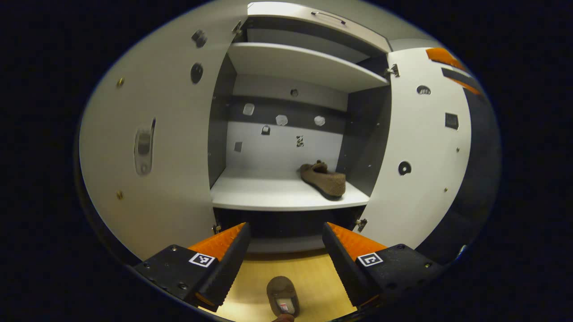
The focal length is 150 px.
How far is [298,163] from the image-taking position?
625mm

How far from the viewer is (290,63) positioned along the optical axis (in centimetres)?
33.7

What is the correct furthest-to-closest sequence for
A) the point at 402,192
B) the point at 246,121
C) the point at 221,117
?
the point at 246,121 > the point at 221,117 > the point at 402,192

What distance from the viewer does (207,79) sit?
7.29 inches

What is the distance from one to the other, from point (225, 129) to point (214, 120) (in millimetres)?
159

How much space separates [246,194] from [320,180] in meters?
0.20

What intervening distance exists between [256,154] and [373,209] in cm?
49.4

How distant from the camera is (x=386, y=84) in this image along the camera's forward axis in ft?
1.05

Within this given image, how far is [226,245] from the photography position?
9.2 centimetres

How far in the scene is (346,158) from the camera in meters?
0.57

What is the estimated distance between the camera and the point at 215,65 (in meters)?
0.19

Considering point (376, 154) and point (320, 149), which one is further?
point (320, 149)

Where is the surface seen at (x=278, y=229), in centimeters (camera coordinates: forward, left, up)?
(48.2, 2.9, -28.0)

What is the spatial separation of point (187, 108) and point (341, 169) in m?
0.60

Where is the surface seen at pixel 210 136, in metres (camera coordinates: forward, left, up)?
(0.312, 0.186, 0.075)

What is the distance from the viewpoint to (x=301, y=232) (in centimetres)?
48.3

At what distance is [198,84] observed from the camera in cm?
16.2

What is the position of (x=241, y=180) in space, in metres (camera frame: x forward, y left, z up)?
(0.441, 0.146, -0.062)

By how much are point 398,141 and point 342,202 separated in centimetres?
25.6

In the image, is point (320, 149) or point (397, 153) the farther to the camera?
point (320, 149)

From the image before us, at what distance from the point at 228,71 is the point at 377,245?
1.666 feet

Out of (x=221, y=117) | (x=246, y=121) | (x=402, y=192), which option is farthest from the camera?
(x=246, y=121)
